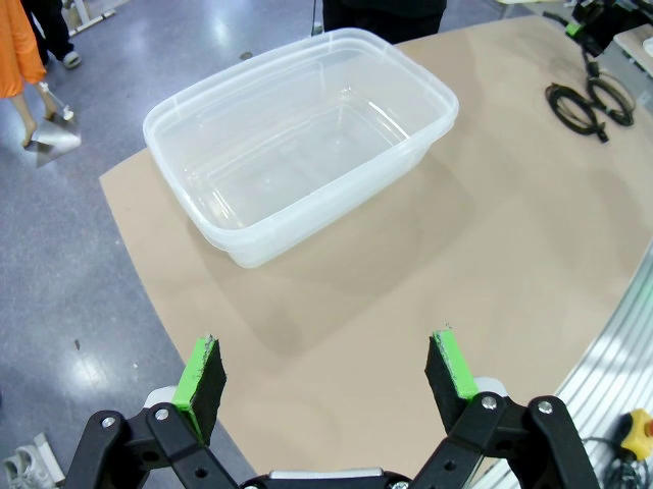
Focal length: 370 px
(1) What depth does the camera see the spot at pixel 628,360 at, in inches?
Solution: roughly 21.3 inches
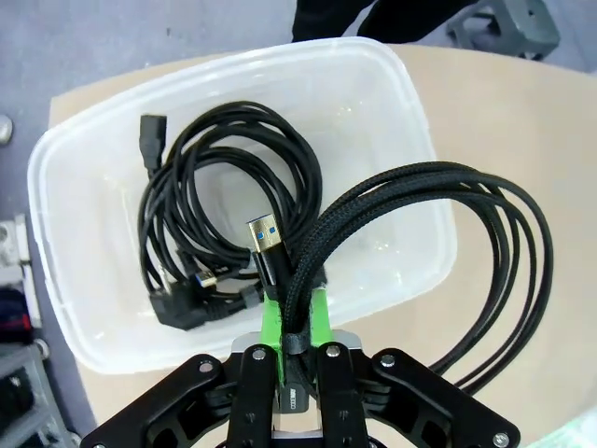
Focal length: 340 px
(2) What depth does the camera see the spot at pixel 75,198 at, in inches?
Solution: roughly 11.1 inches
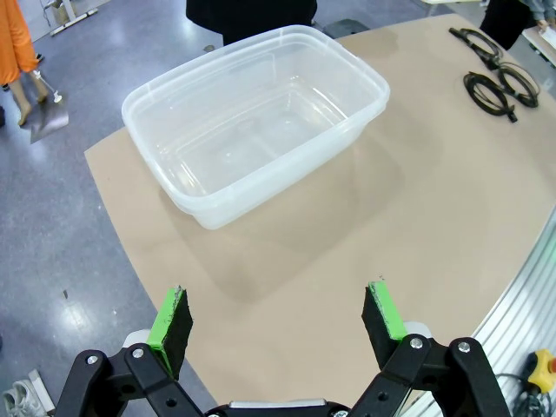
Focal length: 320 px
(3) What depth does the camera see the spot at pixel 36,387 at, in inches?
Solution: roughly 37.4 inches
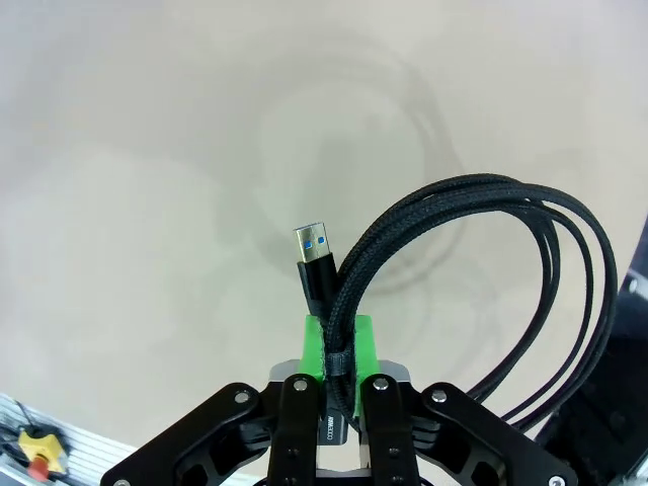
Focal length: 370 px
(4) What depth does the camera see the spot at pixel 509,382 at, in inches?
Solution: roughly 12.0 inches
